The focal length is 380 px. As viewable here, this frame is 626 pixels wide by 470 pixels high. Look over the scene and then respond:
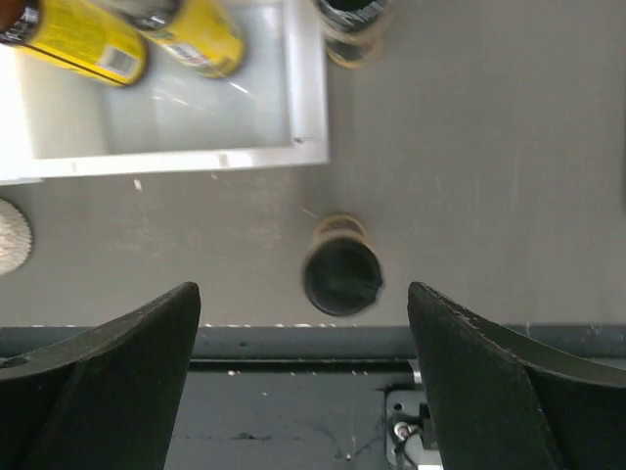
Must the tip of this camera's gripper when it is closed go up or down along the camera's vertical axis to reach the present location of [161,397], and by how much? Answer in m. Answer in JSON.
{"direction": "down", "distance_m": 0.026}

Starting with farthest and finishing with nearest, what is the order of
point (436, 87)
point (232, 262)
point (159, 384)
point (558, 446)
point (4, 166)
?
point (232, 262), point (436, 87), point (4, 166), point (159, 384), point (558, 446)

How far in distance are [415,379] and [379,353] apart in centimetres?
3.5

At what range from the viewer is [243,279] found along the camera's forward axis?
308 millimetres

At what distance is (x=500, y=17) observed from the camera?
0.257 m

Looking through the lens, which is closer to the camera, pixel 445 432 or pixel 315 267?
pixel 445 432

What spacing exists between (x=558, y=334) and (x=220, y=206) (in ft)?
0.949

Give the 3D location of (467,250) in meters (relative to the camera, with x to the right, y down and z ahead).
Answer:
(0.117, 0.009, 0.290)

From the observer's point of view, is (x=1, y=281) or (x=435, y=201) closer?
(x=435, y=201)

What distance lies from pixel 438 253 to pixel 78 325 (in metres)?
0.307

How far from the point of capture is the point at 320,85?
0.244 metres

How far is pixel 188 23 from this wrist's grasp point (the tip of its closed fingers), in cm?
14.4

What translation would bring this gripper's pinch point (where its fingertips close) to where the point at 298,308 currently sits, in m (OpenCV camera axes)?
(-0.008, 0.037, 0.160)

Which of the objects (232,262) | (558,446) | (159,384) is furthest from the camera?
(232,262)

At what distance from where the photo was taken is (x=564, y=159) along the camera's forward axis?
0.272 m

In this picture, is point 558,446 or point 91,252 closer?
point 558,446

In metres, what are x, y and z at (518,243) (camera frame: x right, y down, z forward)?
(0.155, 0.004, 0.286)

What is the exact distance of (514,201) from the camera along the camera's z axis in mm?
280

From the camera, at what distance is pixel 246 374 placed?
321 mm

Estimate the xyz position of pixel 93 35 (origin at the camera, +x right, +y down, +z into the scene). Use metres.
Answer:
(-0.123, -0.113, 0.212)

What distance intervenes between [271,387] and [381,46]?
0.276m

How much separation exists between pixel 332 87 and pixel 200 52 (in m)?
0.098

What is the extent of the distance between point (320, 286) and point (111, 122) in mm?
215

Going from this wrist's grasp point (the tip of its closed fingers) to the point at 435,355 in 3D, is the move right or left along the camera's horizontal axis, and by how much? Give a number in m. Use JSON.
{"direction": "right", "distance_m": 0.041}

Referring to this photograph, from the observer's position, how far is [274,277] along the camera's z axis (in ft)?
1.002

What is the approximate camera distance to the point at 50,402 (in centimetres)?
6.2

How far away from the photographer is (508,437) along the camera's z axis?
75 millimetres
